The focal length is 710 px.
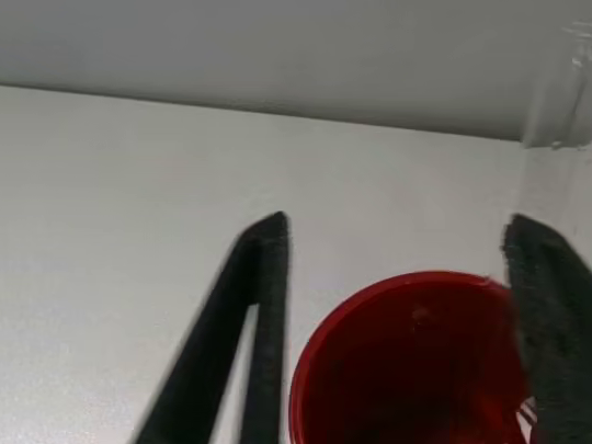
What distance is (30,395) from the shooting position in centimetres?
28.6

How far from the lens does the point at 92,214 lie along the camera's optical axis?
33.7 cm

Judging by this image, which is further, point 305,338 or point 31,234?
point 31,234

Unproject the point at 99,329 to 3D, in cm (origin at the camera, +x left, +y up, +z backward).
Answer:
(8.2, -4.6, -30.1)

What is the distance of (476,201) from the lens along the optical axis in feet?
1.082

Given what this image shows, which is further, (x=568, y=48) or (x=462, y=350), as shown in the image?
(x=568, y=48)

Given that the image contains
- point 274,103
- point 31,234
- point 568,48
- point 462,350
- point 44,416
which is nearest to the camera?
point 462,350

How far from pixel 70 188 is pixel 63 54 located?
2.67 inches

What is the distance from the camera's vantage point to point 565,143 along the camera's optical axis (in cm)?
34.8

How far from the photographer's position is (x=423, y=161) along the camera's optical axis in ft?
1.130

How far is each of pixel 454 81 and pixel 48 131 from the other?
0.204 metres

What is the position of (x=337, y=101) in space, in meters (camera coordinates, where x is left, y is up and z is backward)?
(-0.021, 0.059, -0.354)

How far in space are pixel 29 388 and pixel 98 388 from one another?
0.028 metres

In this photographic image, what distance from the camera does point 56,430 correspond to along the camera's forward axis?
0.277 meters

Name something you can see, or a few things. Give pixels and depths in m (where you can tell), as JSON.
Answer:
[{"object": "clear empty tube", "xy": [573, 105]}, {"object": "dark red cup", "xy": [411, 416], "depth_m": 0.236}]

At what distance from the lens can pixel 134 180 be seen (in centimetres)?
34.7

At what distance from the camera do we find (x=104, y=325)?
30.2 centimetres

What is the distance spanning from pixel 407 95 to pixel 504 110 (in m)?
0.048
